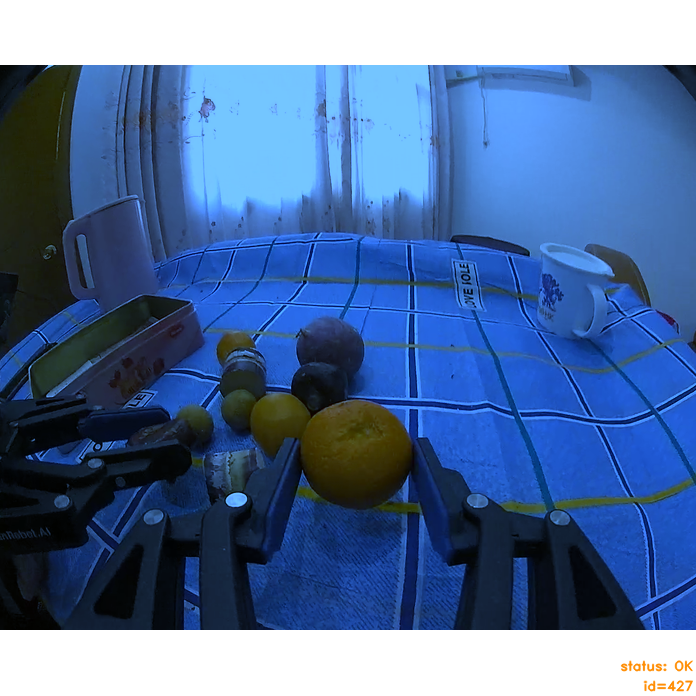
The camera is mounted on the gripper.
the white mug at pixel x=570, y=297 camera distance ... 250 mm.
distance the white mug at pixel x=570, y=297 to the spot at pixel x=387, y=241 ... 271 mm.
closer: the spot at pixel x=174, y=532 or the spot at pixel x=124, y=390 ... The spot at pixel x=174, y=532.
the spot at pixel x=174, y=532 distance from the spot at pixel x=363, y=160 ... 1811 mm.
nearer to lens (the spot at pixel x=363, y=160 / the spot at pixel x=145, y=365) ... The spot at pixel x=145, y=365.
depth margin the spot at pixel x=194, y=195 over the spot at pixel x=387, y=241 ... 518 mm.
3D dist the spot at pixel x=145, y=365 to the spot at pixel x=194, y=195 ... 1053 mm.
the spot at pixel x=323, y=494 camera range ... 102 mm.
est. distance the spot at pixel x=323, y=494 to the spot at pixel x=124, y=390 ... 215 mm.
